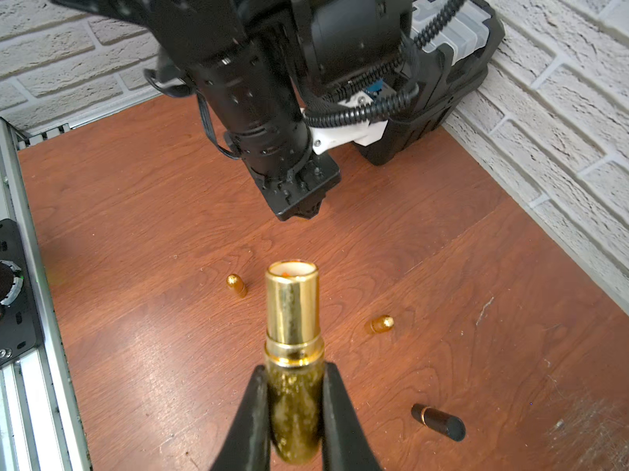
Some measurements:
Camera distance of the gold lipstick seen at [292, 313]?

That's 0.070 meters.

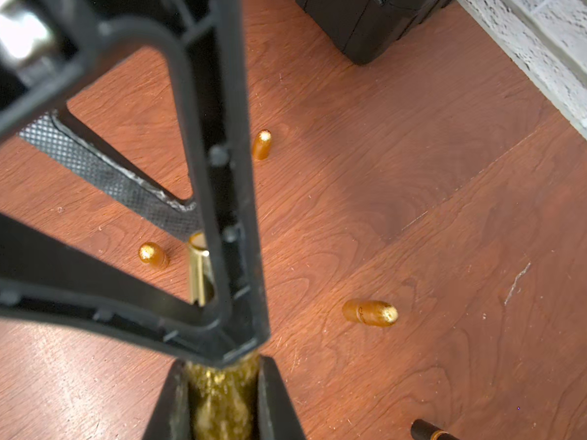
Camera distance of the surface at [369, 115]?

That's 0.394 meters.

